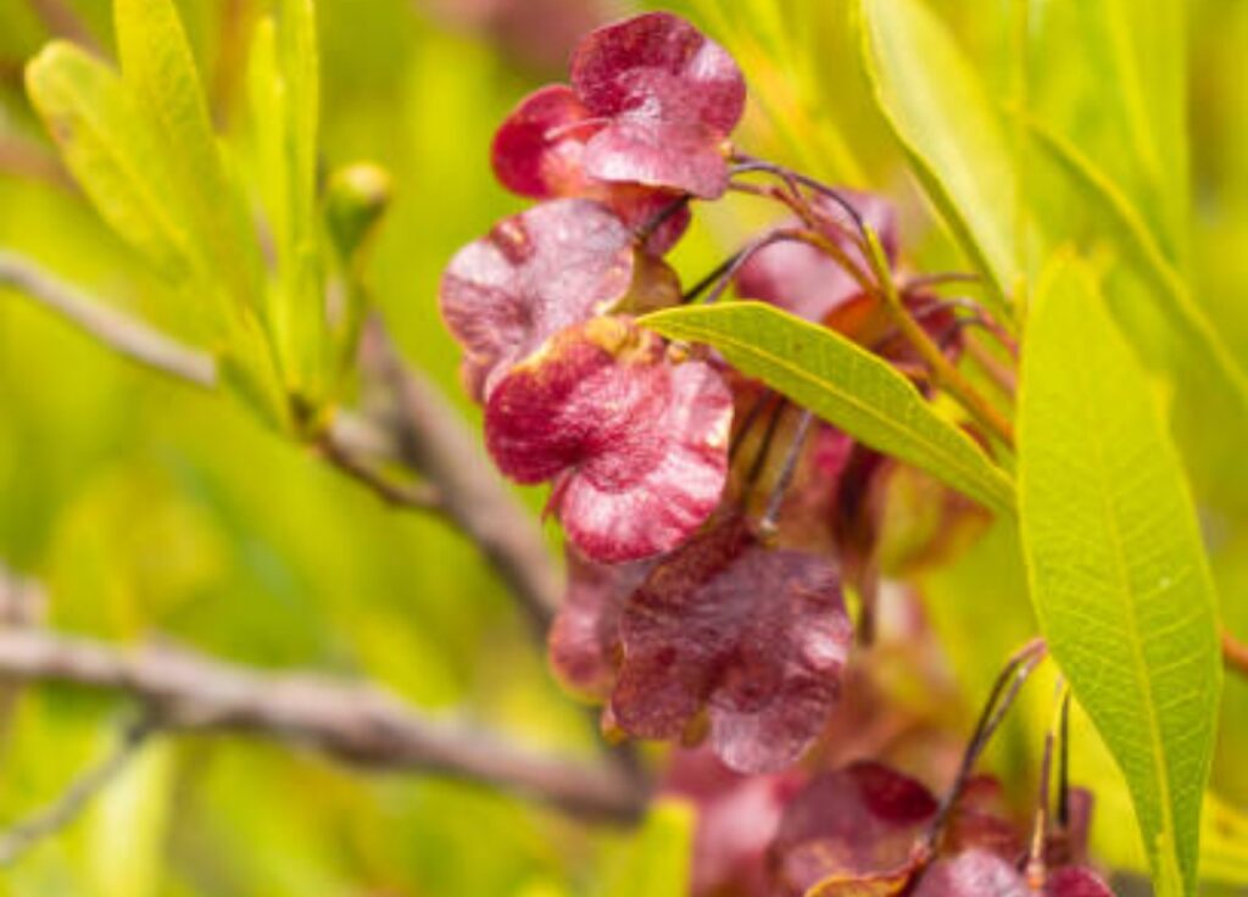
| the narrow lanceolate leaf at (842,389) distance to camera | 20.9 centimeters |
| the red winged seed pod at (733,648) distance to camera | 22.2 centimeters |
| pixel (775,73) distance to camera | 26.6 centimeters |
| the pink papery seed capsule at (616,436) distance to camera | 21.2 centimeters |
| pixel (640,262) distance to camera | 21.7 centimeters |
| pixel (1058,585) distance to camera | 20.2 centimeters |
